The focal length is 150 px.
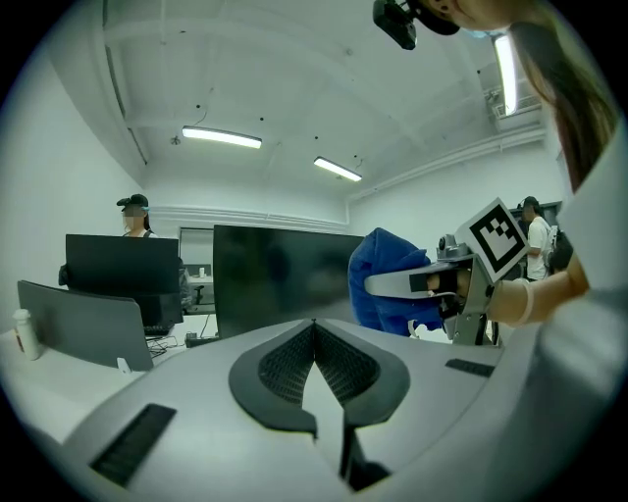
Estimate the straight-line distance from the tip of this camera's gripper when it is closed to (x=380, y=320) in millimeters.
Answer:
104

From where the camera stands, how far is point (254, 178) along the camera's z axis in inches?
125.20

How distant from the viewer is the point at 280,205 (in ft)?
11.36

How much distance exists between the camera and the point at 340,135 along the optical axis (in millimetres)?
2432

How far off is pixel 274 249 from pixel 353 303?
0.24m

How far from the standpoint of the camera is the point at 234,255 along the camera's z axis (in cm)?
32.0

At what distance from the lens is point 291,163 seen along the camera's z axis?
3134mm

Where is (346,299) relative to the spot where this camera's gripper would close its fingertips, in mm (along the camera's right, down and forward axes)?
(113, 124, 381)

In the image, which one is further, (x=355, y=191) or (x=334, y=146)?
(x=355, y=191)

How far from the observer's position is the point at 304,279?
0.41 meters

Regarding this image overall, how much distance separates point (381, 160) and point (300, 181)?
2.09 m

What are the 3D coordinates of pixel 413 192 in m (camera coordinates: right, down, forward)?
(2.270, -1.247, 2.823)

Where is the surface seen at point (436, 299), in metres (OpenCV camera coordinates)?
(0.140, 0.058, 0.134)

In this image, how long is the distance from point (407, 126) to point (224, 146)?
137.93 inches

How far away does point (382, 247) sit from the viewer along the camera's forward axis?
17.8cm

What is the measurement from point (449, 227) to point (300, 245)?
10.767 feet

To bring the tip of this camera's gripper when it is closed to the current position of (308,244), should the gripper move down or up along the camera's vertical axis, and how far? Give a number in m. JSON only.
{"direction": "up", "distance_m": 0.064}

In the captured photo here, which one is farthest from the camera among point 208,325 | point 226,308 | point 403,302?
point 208,325

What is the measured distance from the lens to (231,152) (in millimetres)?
2520

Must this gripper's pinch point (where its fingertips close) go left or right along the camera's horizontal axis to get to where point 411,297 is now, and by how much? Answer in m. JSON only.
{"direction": "right", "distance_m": 0.099}

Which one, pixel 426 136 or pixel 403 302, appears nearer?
pixel 403 302

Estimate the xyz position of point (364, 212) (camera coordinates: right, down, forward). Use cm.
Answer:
(144.8, -99.6, 389.1)

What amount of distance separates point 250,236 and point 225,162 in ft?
11.51

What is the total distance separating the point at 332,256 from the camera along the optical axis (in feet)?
1.52

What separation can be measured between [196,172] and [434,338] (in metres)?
4.22

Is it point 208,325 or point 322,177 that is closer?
point 208,325

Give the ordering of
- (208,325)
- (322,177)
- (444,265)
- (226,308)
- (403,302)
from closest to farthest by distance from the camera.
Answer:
(444,265)
(403,302)
(226,308)
(208,325)
(322,177)
